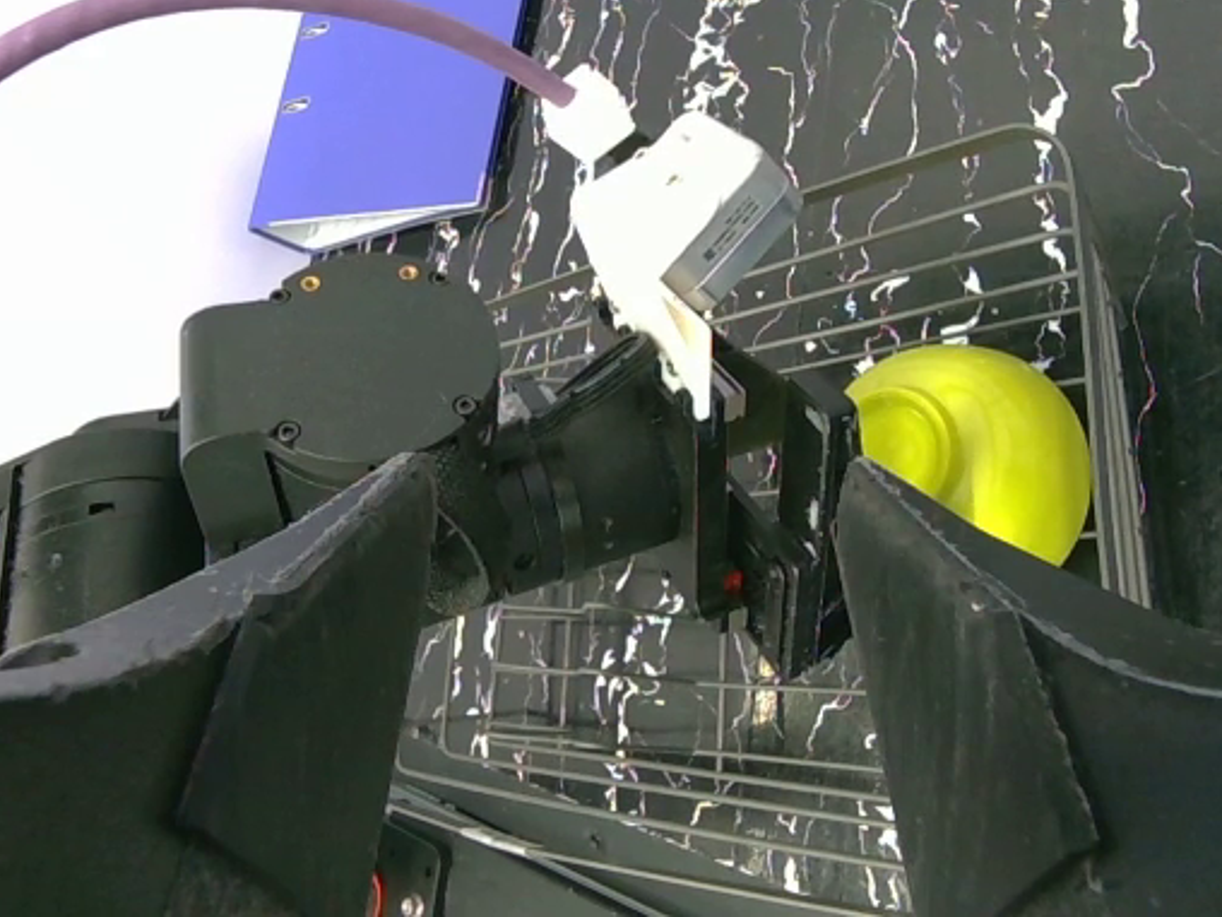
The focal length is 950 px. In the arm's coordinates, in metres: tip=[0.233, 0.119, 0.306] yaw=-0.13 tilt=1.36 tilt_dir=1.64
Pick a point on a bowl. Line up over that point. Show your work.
Bowl: pixel (989, 448)
Where the gripper would land: (1173, 629)
Error right in the image ~ -0.028 m
Error up in the image ~ 0.059 m
Image right, in the arm's axes = (cos(yaw), sin(yaw)) = (cos(-0.13), sin(-0.13)) = (0.992, -0.130)
Image up, in the arm's axes = (-sin(yaw), cos(yaw)) = (0.130, 0.992)
Move = error right * image right + error up * image up = -0.028 * (0.992, -0.130) + 0.059 * (0.130, 0.992) = (-0.020, 0.062) m
Target = tip + move = (0.233, 0.119) + (-0.020, 0.062) = (0.213, 0.181) m
Length of the move = sqrt((-0.020)**2 + 0.062**2) = 0.065 m
Already lined up (within 0.02 m)? 0.065 >= 0.02, so no
